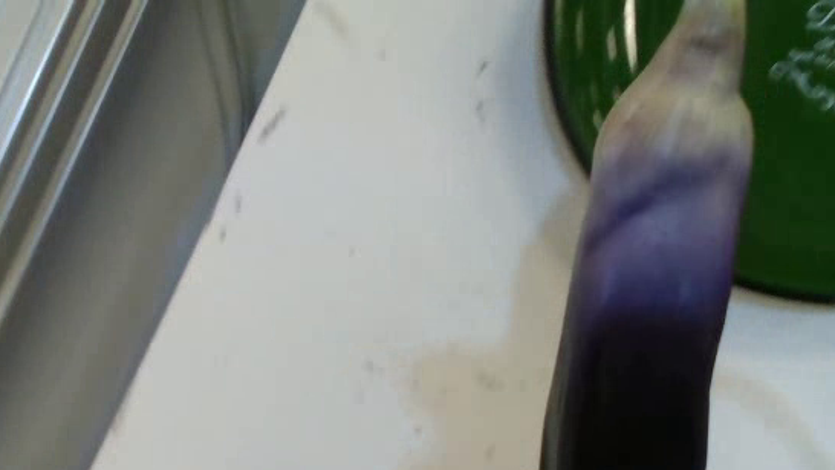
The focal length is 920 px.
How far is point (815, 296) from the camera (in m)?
0.339
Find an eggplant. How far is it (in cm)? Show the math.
Pixel: (624, 444)
Opposite edges: (563, 325), (719, 339)
Size in pixels = sqrt((719 - 563)**2 + (339 - 325)**2) = 157 px
Real size ~ 2.7 cm
Distance from the camera = focal length * real size / size in pixels = 920 * 2.7 / 157 = 15.8 cm
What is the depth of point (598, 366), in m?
0.158
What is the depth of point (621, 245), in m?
0.155
